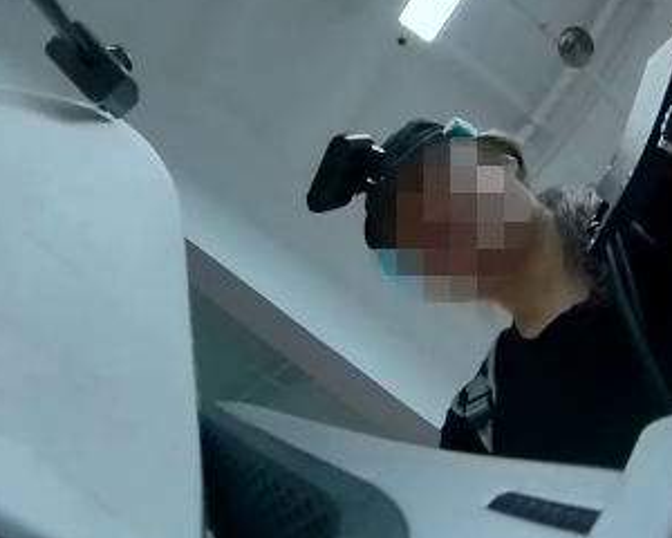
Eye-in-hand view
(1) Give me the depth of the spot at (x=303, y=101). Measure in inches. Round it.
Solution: approximately 90 inches
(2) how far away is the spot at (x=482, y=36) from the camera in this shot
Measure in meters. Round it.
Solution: approximately 1.98 meters
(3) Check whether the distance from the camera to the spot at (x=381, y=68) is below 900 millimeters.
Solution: no
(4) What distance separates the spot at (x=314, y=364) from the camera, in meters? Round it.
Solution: approximately 1.62 meters
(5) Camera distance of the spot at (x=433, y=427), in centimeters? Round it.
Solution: approximately 176 centimeters
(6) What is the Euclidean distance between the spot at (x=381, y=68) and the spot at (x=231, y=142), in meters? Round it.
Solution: approximately 1.21 meters
